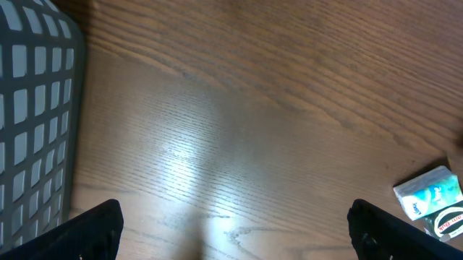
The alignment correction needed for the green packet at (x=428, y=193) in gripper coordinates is 10.8 in to the right and 5.9 in down.
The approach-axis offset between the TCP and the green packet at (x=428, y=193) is 7.2 in.
